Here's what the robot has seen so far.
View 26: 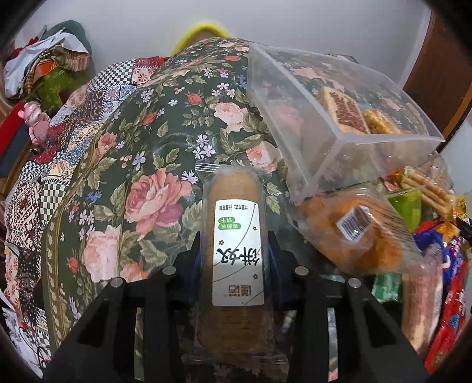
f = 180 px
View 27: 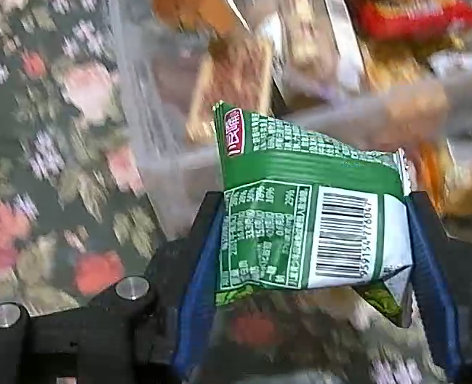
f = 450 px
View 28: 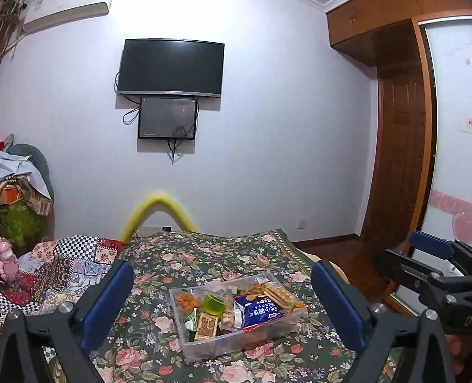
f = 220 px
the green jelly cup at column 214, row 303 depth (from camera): 386 millimetres.
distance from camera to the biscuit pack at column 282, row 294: 406 millimetres.
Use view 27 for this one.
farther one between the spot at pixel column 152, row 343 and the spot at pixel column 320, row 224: The spot at pixel column 320, row 224.
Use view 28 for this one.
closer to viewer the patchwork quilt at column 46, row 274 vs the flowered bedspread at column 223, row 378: The flowered bedspread.
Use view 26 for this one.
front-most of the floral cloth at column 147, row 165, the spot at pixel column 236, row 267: The spot at pixel column 236, row 267.
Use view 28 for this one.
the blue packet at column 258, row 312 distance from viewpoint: 369 millimetres.
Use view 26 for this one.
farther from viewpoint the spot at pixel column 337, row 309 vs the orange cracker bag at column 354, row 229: The orange cracker bag at column 354, row 229.
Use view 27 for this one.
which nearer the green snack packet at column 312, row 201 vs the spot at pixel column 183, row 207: The green snack packet at column 312, row 201.
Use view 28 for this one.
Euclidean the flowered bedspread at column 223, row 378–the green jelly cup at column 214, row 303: 155 millimetres.
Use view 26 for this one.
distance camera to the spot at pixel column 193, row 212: 136 millimetres.
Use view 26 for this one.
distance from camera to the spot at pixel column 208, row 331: 68 millimetres.
